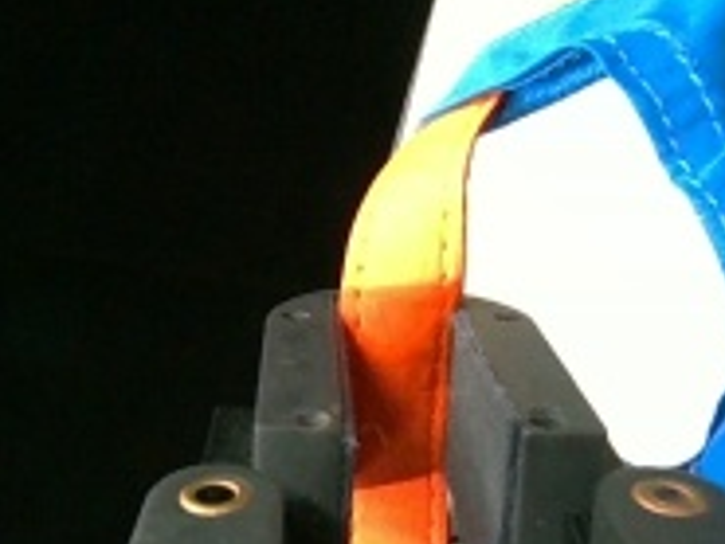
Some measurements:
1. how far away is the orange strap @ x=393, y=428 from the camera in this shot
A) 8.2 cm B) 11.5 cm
B)
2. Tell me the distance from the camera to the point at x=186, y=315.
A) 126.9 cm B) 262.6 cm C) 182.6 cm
A)
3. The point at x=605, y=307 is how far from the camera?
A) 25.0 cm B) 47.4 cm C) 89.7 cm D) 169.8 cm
B)
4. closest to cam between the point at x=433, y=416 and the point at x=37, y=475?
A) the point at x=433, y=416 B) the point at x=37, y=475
A)
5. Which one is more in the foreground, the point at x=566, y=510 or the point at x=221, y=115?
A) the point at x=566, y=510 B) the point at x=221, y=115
A)
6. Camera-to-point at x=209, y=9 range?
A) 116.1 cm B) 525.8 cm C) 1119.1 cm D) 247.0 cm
A)
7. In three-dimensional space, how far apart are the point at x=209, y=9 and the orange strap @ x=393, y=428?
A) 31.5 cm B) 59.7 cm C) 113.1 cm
C)
